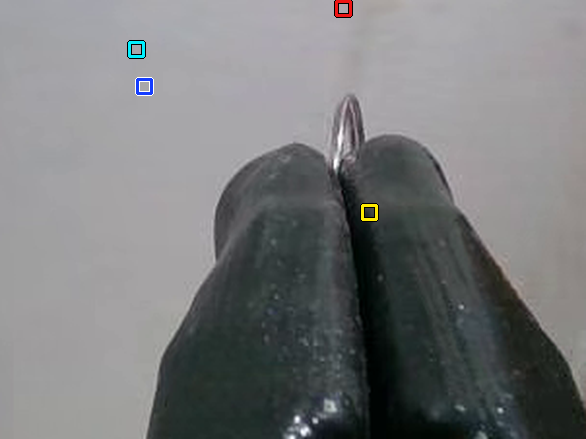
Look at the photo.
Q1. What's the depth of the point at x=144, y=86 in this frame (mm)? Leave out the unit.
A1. 552

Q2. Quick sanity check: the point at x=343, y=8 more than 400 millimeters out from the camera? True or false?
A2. true

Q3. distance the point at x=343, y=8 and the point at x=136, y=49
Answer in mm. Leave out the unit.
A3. 152

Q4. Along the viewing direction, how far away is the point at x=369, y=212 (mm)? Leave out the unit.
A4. 78

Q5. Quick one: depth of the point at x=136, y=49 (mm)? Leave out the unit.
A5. 537

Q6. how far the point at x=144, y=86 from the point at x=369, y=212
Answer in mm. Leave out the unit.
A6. 497

